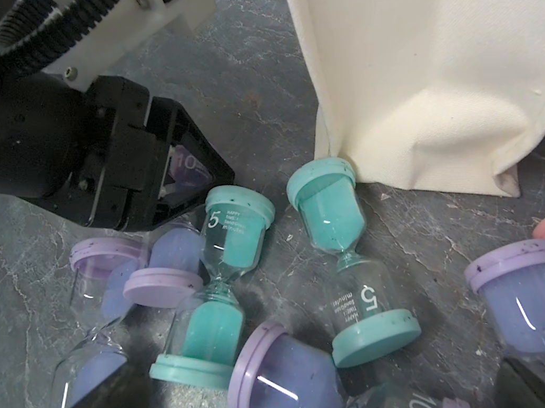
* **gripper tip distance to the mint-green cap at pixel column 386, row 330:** 6.8 centimeters.
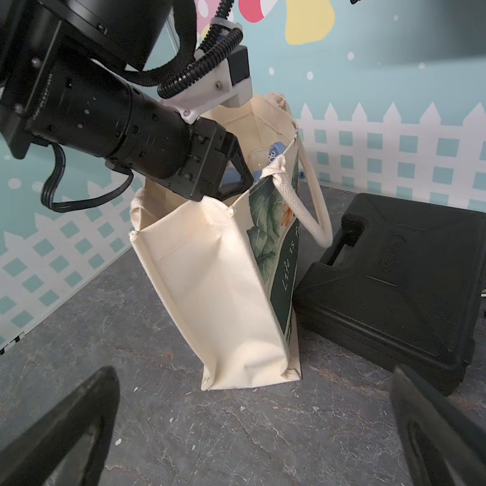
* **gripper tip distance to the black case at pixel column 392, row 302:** 27.6 centimeters.
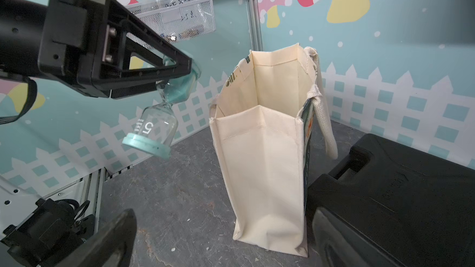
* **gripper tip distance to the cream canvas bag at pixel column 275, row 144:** 14.5 centimeters.
